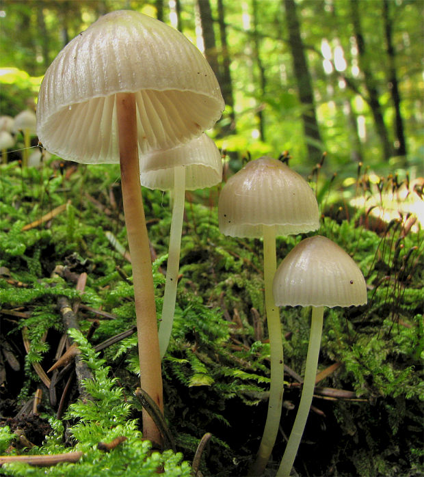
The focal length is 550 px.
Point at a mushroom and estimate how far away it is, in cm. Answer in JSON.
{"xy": [129, 123], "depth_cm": 9.4}
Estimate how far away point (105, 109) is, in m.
0.11
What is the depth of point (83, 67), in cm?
8.2
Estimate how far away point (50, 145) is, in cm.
10.1
